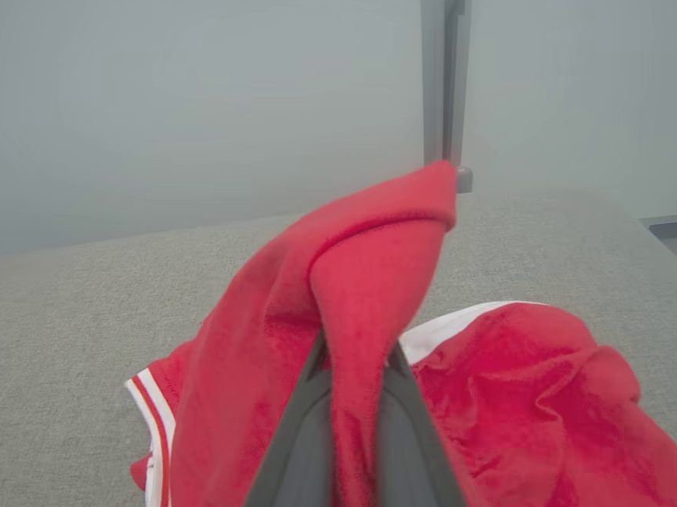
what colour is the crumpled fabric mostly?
bright red
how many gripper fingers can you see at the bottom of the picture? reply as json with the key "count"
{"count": 2}
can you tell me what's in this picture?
a gripper is holding up part of a red piece of clothing with white trim, over a grey textured surface with pale panels behind it.
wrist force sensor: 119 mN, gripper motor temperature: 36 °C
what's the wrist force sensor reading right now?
the wrist force sensor reads 119 mN.
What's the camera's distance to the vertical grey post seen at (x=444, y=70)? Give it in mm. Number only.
543
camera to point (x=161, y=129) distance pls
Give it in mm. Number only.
589
